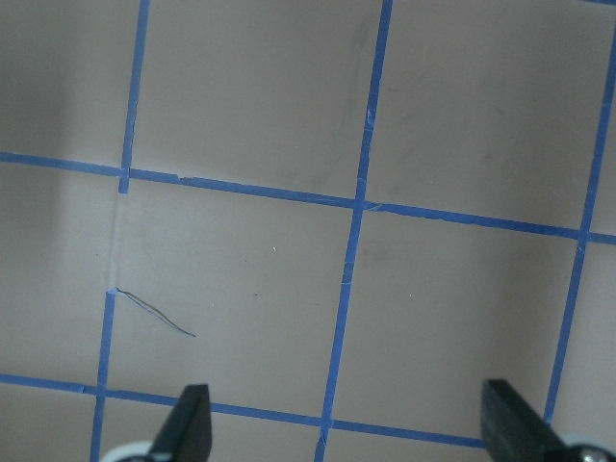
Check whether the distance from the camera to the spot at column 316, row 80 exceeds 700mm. no
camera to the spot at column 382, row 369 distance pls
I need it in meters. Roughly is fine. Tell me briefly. From the lens, the spot at column 382, row 369 is about 0.48m away.
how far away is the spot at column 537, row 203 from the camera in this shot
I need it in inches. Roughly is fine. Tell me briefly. The spot at column 537, row 203 is at a depth of 18in.
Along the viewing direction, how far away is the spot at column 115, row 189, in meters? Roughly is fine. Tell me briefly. The spot at column 115, row 189 lies at roughly 0.47m from the camera.
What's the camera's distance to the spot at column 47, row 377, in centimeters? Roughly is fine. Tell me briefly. Along the camera's viewing axis, the spot at column 47, row 377 is 48cm out.
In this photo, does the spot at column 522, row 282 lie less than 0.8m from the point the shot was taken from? yes
